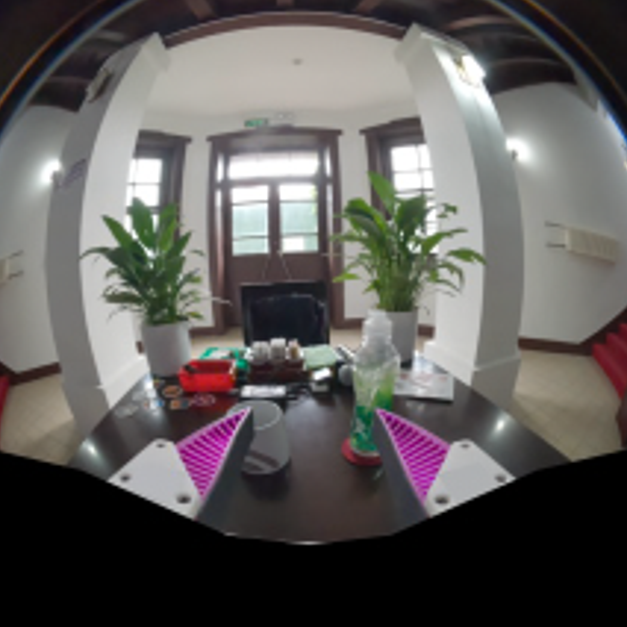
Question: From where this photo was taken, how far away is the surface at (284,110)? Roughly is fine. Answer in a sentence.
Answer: The distance from the camera to the surface at (284,110) comes out to 2.9 m.

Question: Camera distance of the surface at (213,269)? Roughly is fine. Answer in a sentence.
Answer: In this image, the depth of the surface at (213,269) is roughly 3.4 m.

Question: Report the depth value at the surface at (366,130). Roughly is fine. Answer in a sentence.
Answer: From the lens, the surface at (366,130) is about 3.1 m away.

